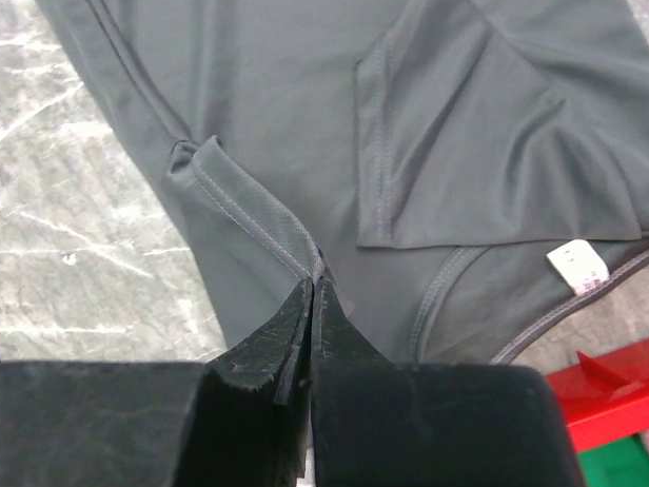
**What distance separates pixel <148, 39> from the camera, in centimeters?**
24.8 centimeters.

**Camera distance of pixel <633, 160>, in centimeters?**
20.8 centimeters.

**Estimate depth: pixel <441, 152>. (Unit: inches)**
9.4 inches.

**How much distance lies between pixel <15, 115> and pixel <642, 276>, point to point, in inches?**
15.5 inches.

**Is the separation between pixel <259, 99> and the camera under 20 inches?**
Yep.

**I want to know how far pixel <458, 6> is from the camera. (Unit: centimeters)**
21.9 centimeters.

